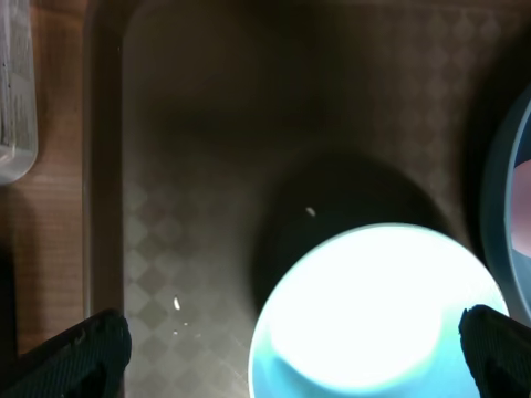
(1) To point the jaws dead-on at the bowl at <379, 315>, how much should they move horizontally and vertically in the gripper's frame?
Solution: 0.049 metres to the right and 0.074 metres down.
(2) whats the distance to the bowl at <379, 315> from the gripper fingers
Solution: ~0.120 metres.
